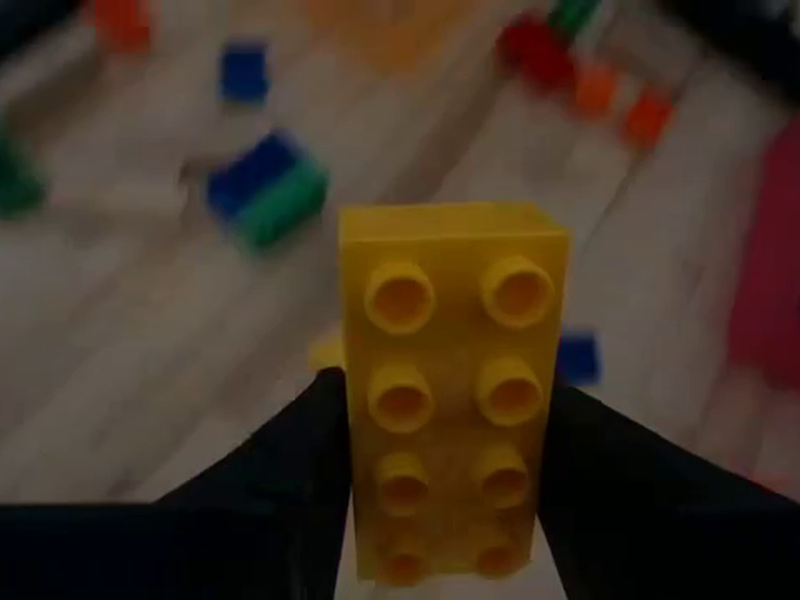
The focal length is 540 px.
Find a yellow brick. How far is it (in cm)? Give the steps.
Position in the image: (454, 384)
Edges: (347, 394), (550, 394)
Apparent span = 550 - 347 = 203 px
Actual span ≈ 3.1 cm
Distance from the camera = focal length · actual span / apparent span = 540 · 3.1 / 203 = 8.2 cm
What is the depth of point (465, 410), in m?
0.084
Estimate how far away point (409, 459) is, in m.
0.086
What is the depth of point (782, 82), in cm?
50.4
